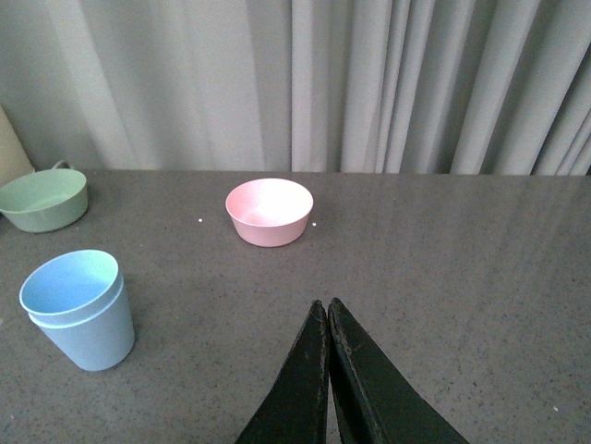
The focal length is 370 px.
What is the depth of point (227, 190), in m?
0.629
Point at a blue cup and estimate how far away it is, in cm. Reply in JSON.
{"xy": [75, 296], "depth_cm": 34.3}
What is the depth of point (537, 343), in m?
0.377
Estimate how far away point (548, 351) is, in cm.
37.0
